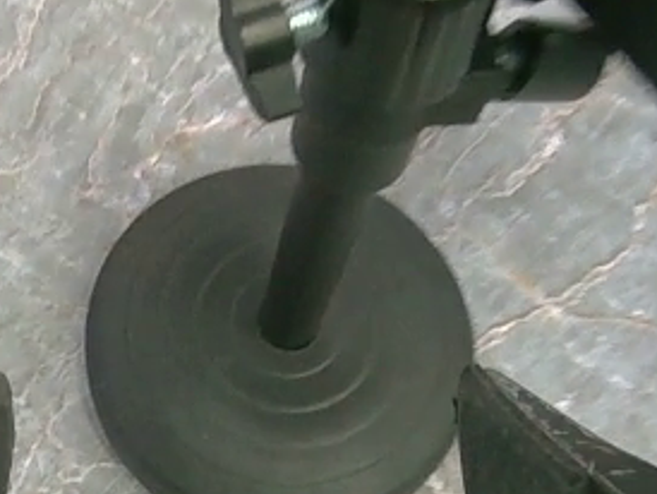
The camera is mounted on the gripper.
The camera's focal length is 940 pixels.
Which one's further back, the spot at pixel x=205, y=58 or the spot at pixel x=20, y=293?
spot at pixel x=205, y=58
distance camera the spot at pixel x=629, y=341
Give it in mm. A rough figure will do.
297
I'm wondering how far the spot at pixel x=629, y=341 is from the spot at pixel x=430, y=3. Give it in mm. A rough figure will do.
202
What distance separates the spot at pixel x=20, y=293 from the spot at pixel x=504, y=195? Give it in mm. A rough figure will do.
156
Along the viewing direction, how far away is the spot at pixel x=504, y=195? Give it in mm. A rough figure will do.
313
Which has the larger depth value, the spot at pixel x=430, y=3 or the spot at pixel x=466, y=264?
spot at pixel x=466, y=264
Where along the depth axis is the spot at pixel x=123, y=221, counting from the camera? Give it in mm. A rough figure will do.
287
